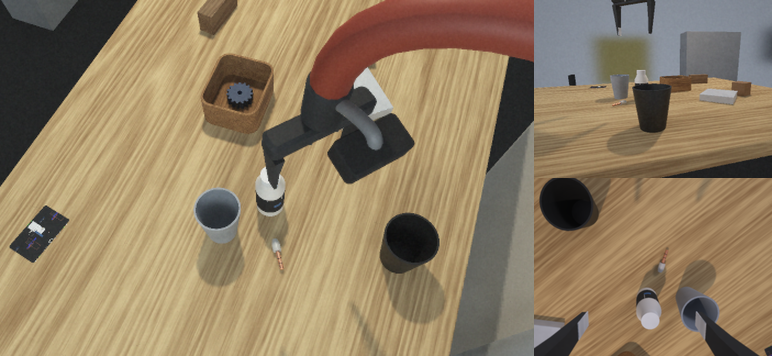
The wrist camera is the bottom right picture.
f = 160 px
what depth is the cup at [695, 306] at
Answer in inches.
~14.0 in.
How far off is the bottle at [648, 308] from whoever took this picture? Answer in inches.
~10.6 in.
depth of the spot at [662, 339]
Answer in inches.
~15.1 in.
Report the depth value at the plug at [662, 264]. Answer in inches.
~13.2 in.
Any idea how far the bottle at [648, 308] is from the spot at [662, 339]? Answer in inches.
~6.2 in.
